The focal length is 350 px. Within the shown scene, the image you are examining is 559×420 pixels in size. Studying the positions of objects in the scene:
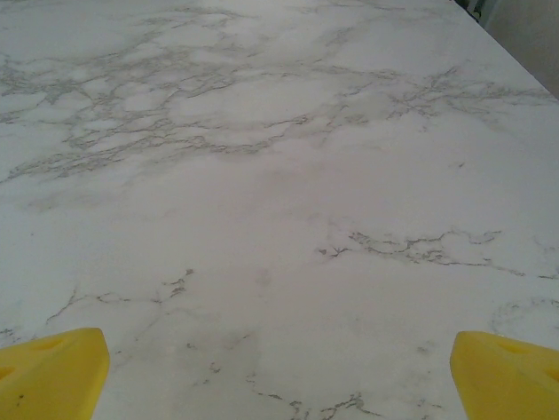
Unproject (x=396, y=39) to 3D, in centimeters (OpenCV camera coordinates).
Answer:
(10.5, -15.3, 31.3)

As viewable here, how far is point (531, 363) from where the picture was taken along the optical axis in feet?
0.231

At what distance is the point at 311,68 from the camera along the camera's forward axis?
28.2 cm

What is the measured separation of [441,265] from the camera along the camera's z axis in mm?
172

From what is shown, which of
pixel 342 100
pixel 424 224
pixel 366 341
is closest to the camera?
pixel 366 341

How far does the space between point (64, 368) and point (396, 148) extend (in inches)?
8.10

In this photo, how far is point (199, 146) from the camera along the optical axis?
224mm

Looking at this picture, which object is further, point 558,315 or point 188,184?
point 188,184

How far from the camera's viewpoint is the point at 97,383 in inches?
3.49

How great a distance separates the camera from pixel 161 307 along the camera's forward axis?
158 mm

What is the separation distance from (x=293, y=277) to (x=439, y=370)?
7.3 cm

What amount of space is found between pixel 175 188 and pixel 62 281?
0.074 meters

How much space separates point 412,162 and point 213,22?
0.777 feet

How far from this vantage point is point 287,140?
0.228 meters

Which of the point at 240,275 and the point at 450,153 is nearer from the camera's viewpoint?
the point at 240,275

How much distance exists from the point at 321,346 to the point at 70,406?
96 millimetres

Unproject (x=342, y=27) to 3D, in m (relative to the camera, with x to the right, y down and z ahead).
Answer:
(0.059, -0.171, 0.327)

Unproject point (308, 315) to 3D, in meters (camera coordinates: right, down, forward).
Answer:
(0.013, 0.047, 0.156)

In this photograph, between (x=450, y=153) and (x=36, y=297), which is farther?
(x=450, y=153)

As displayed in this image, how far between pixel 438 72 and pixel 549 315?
20.0 centimetres

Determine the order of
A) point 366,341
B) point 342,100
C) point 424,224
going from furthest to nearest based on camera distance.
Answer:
point 342,100 > point 424,224 > point 366,341

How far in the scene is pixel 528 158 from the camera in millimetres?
219

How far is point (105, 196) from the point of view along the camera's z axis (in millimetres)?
198
